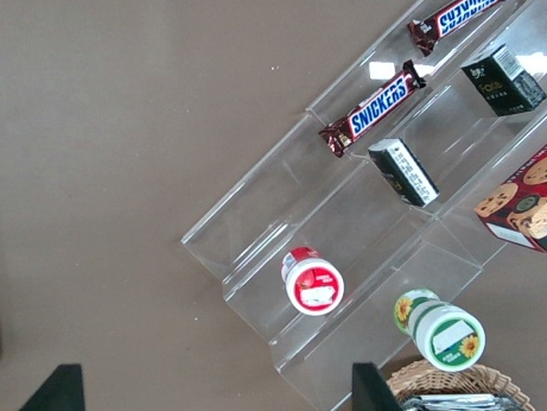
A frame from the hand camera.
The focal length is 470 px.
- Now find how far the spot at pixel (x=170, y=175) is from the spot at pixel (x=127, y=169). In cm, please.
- ~5.4 cm
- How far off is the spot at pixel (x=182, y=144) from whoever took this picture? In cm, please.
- ~58.3 cm
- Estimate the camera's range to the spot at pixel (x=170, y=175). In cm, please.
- ~58.6 cm
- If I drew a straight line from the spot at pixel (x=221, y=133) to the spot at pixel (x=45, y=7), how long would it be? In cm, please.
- ~25.4 cm
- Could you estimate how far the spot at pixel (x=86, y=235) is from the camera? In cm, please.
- ~58.5 cm
